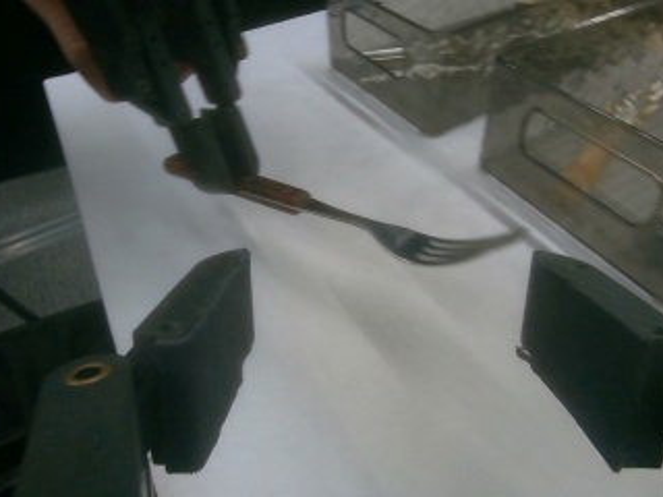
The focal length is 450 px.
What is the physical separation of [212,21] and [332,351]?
6.72 inches

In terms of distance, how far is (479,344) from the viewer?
0.703 ft

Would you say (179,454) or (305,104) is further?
(305,104)

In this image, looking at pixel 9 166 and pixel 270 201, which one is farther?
pixel 9 166

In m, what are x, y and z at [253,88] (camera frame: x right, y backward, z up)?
(-0.069, -0.404, 0.143)

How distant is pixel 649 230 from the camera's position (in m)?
0.208

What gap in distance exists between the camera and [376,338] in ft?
0.727

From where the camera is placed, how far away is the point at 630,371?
0.224 ft

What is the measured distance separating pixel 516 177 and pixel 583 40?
0.101 meters

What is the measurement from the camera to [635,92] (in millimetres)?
351

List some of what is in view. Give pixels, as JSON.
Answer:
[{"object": "fork", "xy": [396, 239]}]

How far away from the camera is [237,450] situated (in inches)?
7.47

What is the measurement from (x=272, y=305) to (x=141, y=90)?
0.392ft

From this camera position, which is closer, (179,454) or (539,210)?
(179,454)

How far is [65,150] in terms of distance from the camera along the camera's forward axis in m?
0.355

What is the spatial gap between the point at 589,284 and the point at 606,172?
0.810 feet

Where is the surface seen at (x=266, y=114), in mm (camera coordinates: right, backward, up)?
(-53, -371, 109)

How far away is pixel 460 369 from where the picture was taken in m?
0.207
